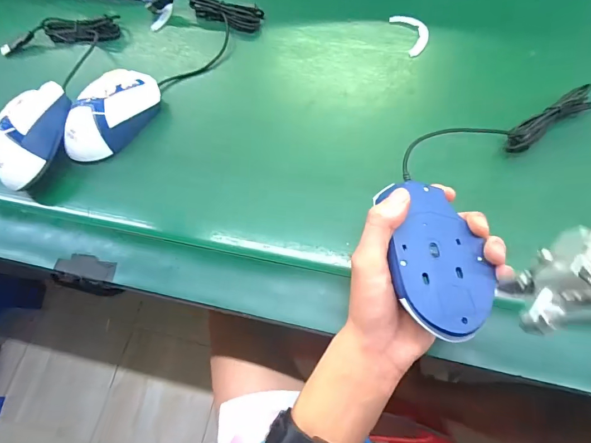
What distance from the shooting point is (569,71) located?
1.354ft

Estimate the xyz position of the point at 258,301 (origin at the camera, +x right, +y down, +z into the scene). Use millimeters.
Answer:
(-33, 73, 336)

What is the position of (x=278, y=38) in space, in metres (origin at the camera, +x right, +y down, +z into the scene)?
(-0.021, -0.234, 0.471)

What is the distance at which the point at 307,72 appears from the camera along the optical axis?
1.438ft

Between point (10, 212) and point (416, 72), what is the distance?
0.466m

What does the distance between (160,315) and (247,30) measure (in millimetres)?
908

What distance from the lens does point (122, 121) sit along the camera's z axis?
41.6 cm

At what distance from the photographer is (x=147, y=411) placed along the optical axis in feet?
3.475

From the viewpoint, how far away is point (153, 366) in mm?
1090

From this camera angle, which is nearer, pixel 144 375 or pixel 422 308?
pixel 422 308

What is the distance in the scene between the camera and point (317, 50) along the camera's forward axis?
0.450 meters

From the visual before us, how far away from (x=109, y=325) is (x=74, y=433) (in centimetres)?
29.3

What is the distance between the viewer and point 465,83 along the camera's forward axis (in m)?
0.424

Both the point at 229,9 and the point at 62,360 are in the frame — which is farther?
the point at 62,360

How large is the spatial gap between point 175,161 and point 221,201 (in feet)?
0.243

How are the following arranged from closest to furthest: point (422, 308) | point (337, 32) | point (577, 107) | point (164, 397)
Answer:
point (422, 308)
point (577, 107)
point (337, 32)
point (164, 397)

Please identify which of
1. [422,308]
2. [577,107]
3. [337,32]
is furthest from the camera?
[337,32]

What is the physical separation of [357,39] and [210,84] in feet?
0.617

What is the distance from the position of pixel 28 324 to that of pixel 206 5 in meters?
1.179

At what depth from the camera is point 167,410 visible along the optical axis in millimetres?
1061

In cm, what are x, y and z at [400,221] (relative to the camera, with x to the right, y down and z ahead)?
(7.4, 0.0, 25.6)

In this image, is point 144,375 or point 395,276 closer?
point 395,276

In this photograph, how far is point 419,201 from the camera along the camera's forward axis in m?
0.273
